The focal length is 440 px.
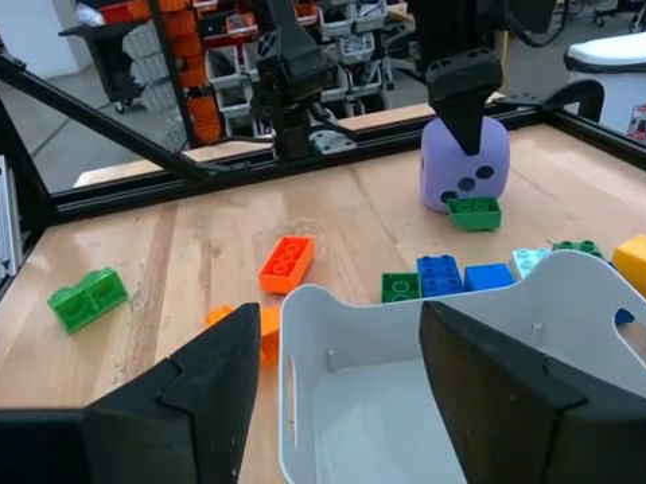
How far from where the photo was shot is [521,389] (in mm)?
66

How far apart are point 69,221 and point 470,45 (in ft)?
1.74

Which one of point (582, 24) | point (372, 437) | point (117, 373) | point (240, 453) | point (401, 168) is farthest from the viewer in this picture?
point (582, 24)

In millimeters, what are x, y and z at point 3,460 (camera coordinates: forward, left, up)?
(33, 26, -18)

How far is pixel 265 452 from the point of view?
272 mm

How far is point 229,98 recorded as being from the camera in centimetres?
218.1

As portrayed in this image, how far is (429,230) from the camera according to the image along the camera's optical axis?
0.46m

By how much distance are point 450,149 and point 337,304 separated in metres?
0.24

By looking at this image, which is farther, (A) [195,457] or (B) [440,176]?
(B) [440,176]

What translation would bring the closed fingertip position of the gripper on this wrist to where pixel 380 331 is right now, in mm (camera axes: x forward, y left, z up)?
(192, -35, -42)

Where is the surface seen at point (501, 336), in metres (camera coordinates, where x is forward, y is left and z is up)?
(0.084, -0.034, -0.018)

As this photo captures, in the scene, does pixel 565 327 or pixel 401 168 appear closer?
pixel 565 327

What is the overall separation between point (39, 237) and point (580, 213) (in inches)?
25.26

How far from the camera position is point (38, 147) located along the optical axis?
341.8 cm

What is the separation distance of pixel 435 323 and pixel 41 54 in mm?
5844

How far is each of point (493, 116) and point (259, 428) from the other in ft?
1.85

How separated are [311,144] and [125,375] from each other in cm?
39.8

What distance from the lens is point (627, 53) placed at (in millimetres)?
1696

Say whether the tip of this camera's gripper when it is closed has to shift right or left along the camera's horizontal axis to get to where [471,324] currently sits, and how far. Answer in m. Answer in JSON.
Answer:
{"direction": "right", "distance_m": 0.026}

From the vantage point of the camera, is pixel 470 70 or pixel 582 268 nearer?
pixel 582 268

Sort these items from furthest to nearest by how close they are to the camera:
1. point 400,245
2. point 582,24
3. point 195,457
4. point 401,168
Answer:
point 582,24, point 401,168, point 400,245, point 195,457

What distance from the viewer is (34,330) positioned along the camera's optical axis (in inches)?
15.59

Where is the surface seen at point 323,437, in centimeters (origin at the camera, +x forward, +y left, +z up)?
(27.4, 0.0, -12.4)

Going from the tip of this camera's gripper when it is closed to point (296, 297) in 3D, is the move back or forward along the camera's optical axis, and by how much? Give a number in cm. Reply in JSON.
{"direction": "forward", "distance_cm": 16.2}

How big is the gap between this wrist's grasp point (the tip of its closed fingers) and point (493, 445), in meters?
0.04

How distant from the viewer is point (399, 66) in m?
3.84

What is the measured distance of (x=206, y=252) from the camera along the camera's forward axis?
1.552ft
